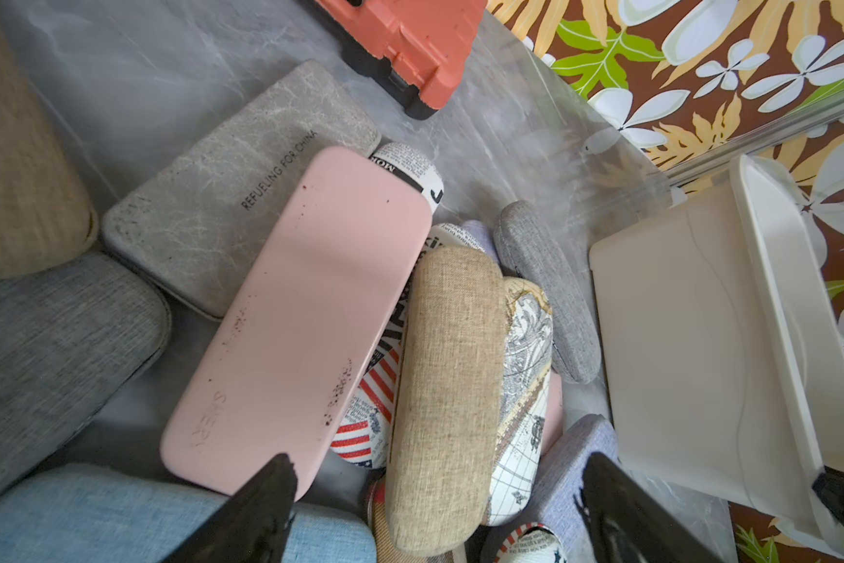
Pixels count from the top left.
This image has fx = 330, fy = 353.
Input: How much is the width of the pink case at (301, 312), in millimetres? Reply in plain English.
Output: The pink case at (301, 312) is roughly 68 mm across.
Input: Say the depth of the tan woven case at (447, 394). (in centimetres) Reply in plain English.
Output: From the lens, the tan woven case at (447, 394) is about 17.3 cm away.
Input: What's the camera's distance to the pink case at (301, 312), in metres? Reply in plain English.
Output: From where the picture was taken, the pink case at (301, 312) is about 0.156 m away.
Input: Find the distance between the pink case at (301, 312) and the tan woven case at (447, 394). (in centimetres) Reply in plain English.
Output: The pink case at (301, 312) and the tan woven case at (447, 394) are 8.4 cm apart.
